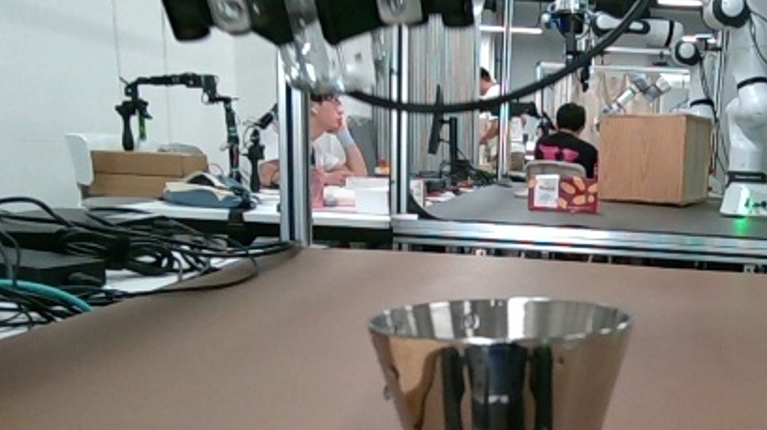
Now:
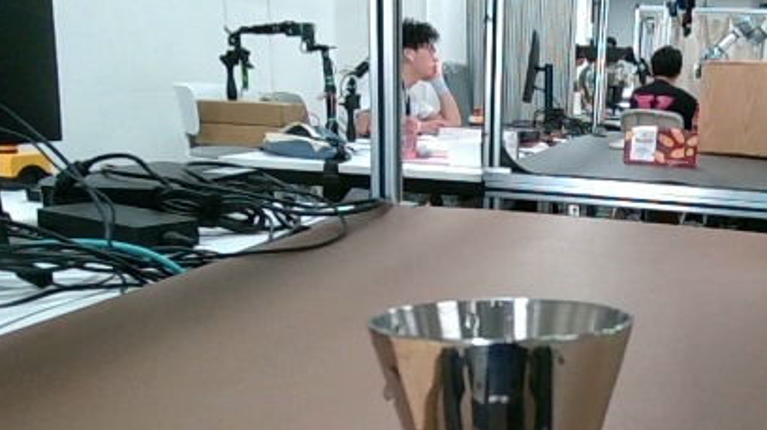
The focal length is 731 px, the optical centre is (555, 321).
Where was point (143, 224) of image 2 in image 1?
[47, 265]
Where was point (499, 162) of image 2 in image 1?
[406, 209]
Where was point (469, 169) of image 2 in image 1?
[376, 216]
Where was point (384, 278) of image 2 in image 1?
[298, 312]
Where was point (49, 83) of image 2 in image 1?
out of view
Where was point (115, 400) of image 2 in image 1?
[37, 421]
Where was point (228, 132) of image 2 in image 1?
[124, 182]
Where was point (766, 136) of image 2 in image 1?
[662, 183]
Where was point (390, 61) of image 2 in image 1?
[298, 109]
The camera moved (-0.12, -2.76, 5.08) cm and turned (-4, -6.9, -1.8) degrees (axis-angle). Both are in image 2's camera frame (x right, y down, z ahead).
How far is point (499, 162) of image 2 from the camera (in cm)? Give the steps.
In image 1: (406, 209)
Lens distortion: small
Corrected for the turn = (406, 209) rotated by (4, 6.9, 1.8) degrees = (499, 155)
Shift in y = 155 - 162 = -7 px, too small to triangulate
Estimated depth ~ 184.4 cm
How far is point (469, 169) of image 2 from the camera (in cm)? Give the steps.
In image 1: (376, 216)
Lens distortion: small
Corrected for the turn = (376, 216) rotated by (4, 6.9, 1.8) degrees = (470, 162)
Shift in y = 162 - 169 = -7 px, too small to triangulate
Estimated depth ~ 186.1 cm
